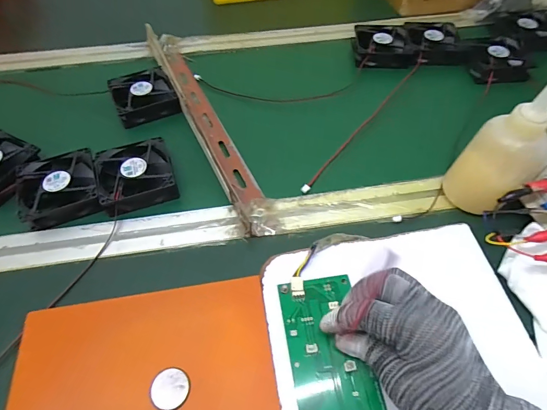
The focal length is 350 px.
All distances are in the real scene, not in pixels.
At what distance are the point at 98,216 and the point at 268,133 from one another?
24.7 centimetres

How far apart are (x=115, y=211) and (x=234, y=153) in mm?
152

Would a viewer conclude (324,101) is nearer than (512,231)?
No

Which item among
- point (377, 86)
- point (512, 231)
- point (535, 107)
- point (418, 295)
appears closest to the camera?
point (418, 295)

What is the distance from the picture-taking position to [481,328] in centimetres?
30.1

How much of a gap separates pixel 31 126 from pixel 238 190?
1.018ft

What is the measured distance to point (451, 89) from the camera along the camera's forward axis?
537mm

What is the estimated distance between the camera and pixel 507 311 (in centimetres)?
30.5

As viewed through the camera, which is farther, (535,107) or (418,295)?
(535,107)

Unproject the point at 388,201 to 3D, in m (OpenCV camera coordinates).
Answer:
(0.129, -0.004, 0.391)

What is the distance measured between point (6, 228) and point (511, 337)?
1.781 feet

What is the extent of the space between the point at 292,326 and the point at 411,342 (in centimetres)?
10.1

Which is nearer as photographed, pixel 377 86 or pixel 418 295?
pixel 418 295

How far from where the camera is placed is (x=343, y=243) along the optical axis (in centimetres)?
33.7

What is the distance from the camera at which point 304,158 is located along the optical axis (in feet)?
1.749

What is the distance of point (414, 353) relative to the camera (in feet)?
0.737

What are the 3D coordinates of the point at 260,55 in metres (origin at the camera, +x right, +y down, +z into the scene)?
(-0.022, -0.247, 0.573)

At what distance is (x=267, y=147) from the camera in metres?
0.497

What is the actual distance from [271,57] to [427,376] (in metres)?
0.518

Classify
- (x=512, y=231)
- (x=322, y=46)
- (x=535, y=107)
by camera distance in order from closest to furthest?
(x=535, y=107), (x=512, y=231), (x=322, y=46)

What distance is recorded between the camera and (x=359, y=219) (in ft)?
1.238

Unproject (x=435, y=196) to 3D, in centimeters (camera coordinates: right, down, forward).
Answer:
(18.1, -1.0, 39.0)

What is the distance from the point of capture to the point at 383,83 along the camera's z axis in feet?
1.739
